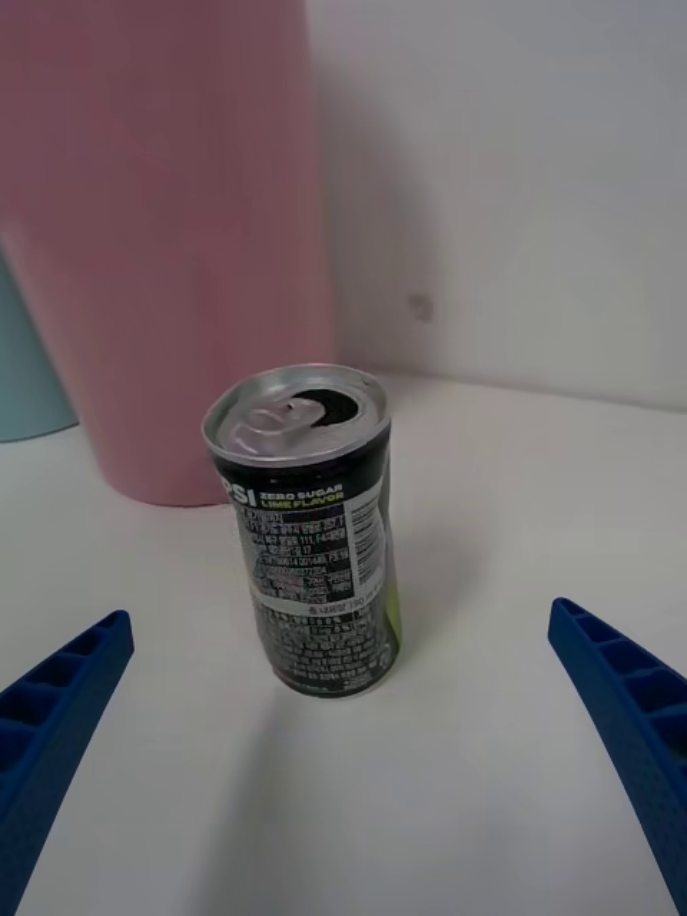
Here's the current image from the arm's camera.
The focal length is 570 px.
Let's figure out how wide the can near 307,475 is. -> About 4.2 centimetres across.
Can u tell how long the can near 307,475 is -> 11.1 centimetres or so.
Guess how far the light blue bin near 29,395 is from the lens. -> Its depth is about 35.5 centimetres.
